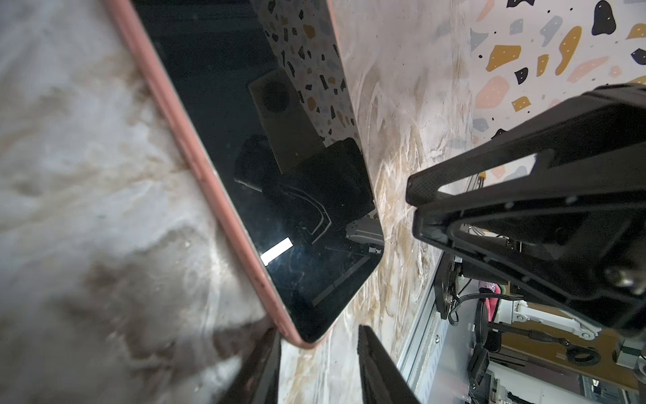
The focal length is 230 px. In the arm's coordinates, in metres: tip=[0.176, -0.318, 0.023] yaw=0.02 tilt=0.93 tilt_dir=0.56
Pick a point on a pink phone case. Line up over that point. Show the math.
Pink phone case: at (167, 105)
Where the gripper would land: (309, 340)
Offset right in the image ≈ -0.048 m
Offset up in the image ≈ 0.080 m
Image right, in the arm's axes = (cos(yaw), sin(yaw)) = (cos(0.02), sin(0.02)) = (1.000, 0.020)
Image up, in the arm's axes = (-sin(yaw), cos(yaw)) = (-0.020, 1.000)
Move = offset right × image right + offset up × image up = -0.048 × (1.000, 0.020) + 0.080 × (-0.020, 1.000) = (-0.050, 0.079) m
New position = tip + move = (0.176, -0.318) + (-0.050, 0.079) = (0.126, -0.239) m
Length of the move = √((-0.050)² + 0.079²) = 0.093 m
Lined up already (within 0.02 m)? 0.093 ≥ 0.02, so no
